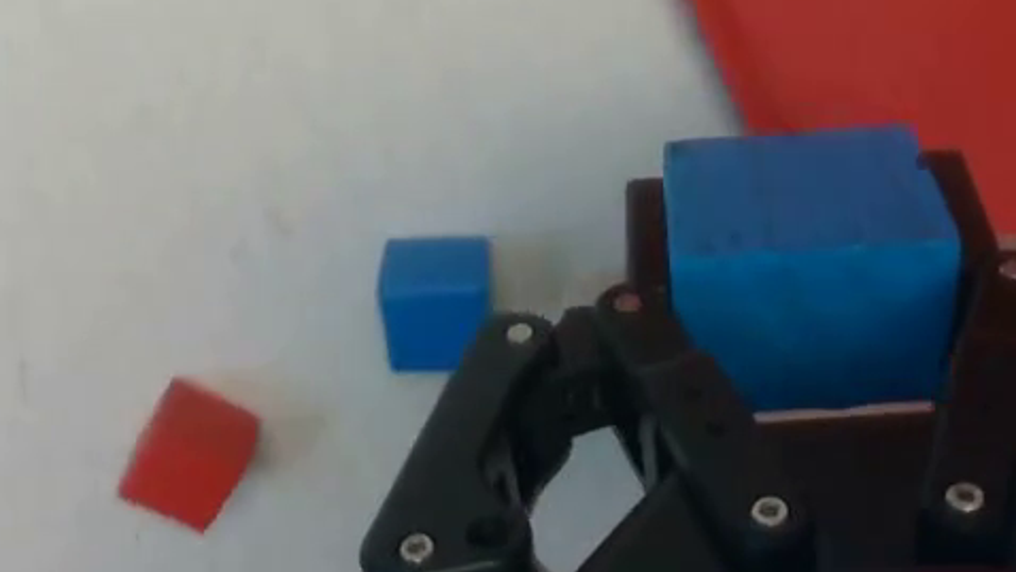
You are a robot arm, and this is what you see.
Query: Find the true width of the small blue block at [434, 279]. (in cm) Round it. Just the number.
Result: 3
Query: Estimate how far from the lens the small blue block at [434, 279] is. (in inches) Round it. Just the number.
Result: 14
